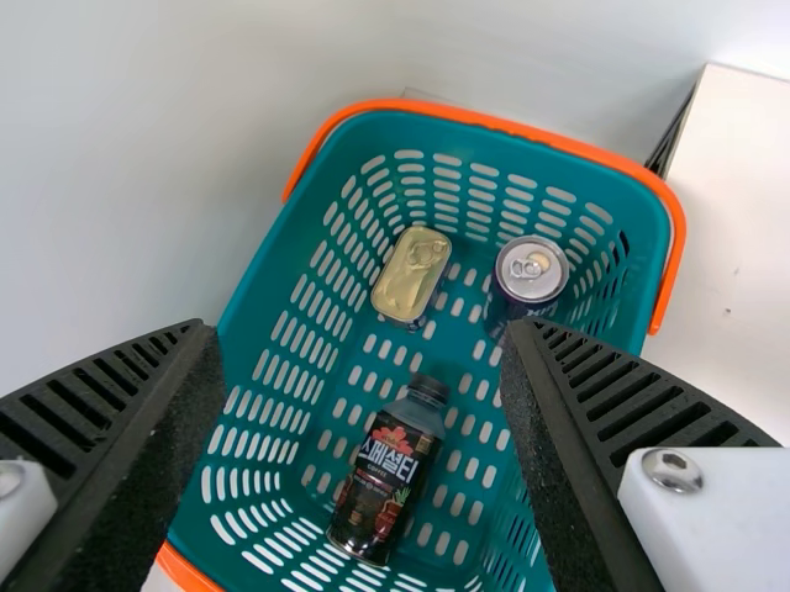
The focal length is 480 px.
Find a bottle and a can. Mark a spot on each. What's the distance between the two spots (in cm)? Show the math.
Bottle: at (379, 493), depth: about 40.4 cm
Can: at (531, 271), depth: about 36.7 cm
Difference in the image plane: about 21.9 cm
Depth difference = 40.4 - 36.7 = 3.7 cm
Total distance = sqrt(difference in the image plane^2 + depth difference^2) = sqrt(21.9^2 + 3.7^2) = 22.2 cm
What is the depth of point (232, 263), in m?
0.474
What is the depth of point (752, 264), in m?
0.359
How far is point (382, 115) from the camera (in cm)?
39.4
